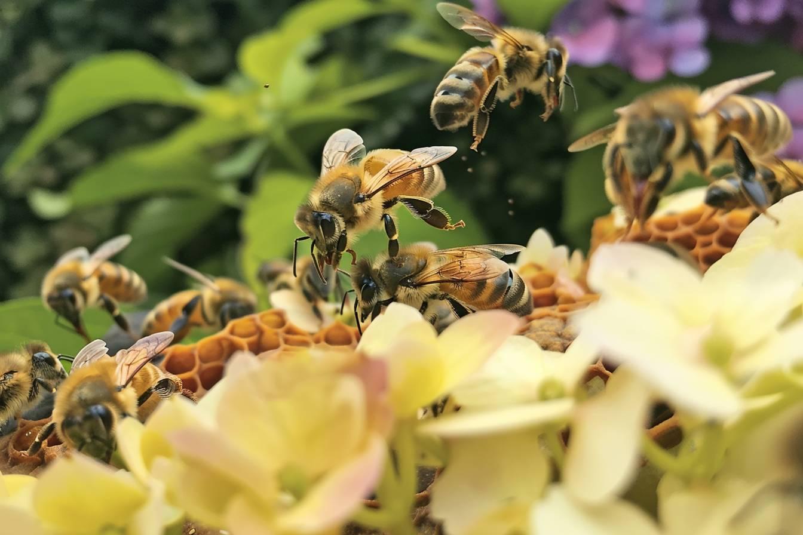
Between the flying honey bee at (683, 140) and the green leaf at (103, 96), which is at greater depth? green leaf
